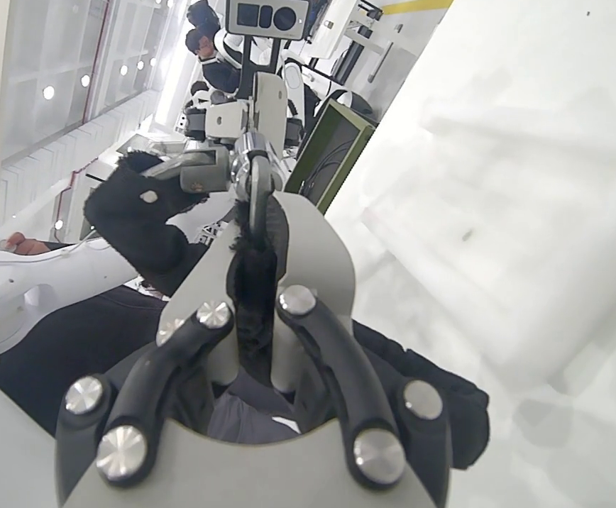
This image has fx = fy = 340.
The camera is separated from the black sleeve at pixel [136, 213] by 223 millimeters.
The distance from the black sleeve at pixel [136, 213] to the surface at [72, 461] is 194 millimeters.
A straight line from the surface at [583, 100] to the surface at [95, 44] would be 6264 millimeters long.
Straight-line distance, the surface at [263, 279] to the surface at [89, 165]: 6174 millimeters.
